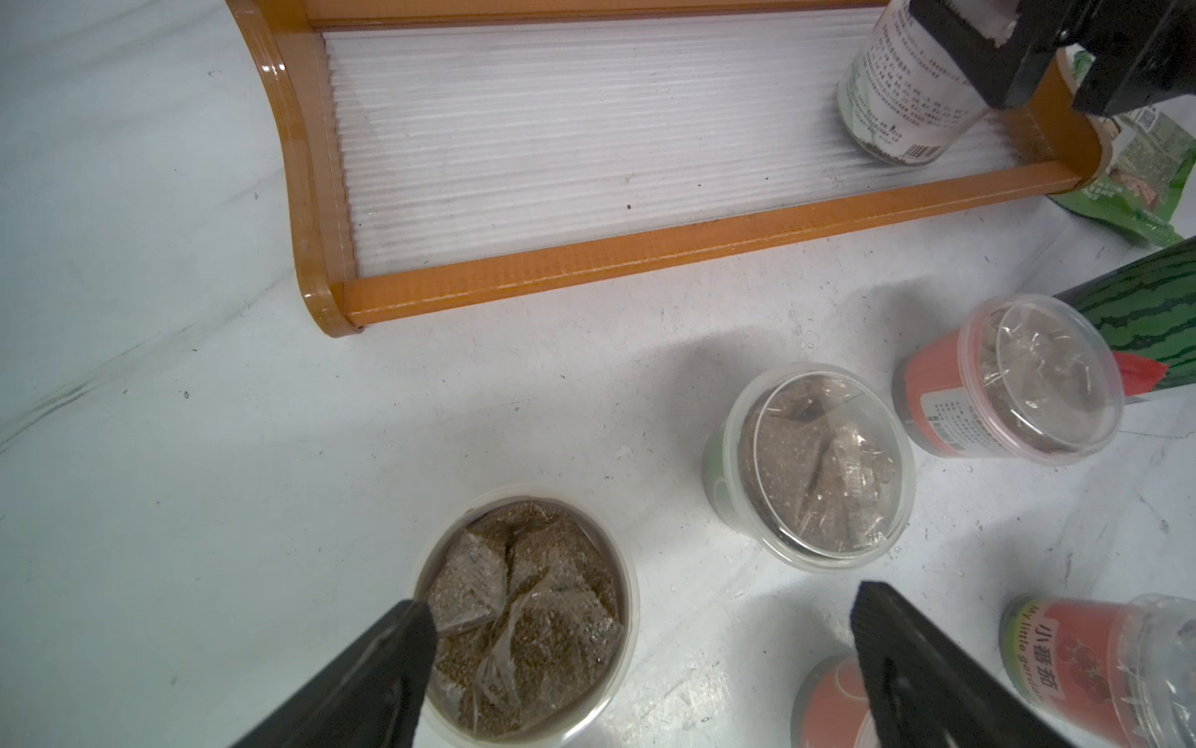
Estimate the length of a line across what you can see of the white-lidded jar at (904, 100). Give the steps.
Real size ≈ 7.3 cm
Edge pixels: (864, 47), (943, 152)
Size in the image = √((943 - 864)² + (152 - 47)²) = 131 px
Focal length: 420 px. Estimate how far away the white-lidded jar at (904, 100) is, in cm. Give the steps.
Depth = focal length × real size / size in the image = 420 × 7.3 / 131 = 23.4 cm
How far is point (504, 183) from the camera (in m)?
0.237
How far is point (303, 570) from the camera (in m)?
0.178
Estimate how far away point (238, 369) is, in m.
0.193
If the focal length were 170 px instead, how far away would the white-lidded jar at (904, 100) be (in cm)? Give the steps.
Depth = focal length × real size / size in the image = 170 × 7.3 / 131 = 9.5 cm
